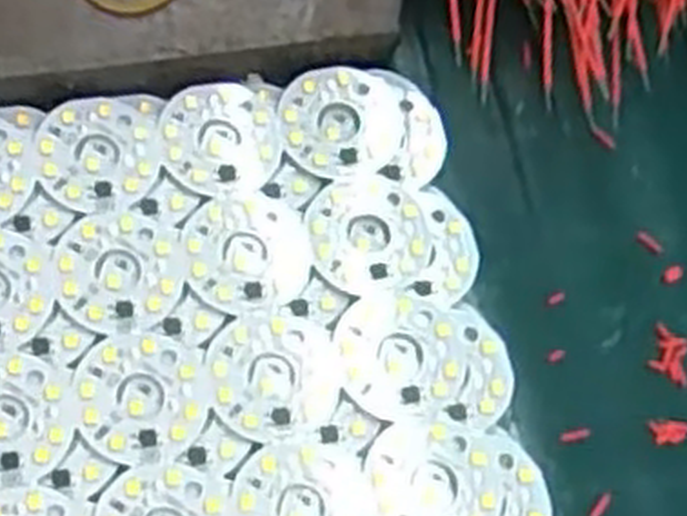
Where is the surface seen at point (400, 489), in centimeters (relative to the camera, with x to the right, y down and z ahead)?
(1.2, 5.2, 27.7)

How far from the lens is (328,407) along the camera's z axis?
28.1 cm

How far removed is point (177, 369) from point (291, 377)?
0.088ft

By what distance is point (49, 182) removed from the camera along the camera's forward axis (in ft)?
0.937

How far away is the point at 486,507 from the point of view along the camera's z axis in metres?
0.280

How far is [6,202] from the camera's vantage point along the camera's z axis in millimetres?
281

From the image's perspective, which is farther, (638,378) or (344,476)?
(638,378)

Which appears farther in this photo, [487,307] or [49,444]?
[487,307]

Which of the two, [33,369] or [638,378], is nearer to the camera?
[33,369]

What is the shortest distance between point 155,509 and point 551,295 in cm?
11.2

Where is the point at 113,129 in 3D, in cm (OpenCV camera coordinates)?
(-5.7, -3.2, 29.4)

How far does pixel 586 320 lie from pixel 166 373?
0.105 meters

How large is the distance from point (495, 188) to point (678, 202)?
1.90 inches

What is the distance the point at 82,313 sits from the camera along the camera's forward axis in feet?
0.904

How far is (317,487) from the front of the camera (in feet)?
0.898

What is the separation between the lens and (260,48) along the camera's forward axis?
30.2 centimetres

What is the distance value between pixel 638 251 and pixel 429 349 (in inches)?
2.51

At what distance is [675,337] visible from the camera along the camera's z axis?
0.309 meters

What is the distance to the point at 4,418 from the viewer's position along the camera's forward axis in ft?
0.865

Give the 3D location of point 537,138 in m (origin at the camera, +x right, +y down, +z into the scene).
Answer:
(0.050, -0.031, 0.328)

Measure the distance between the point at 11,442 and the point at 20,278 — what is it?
39 millimetres
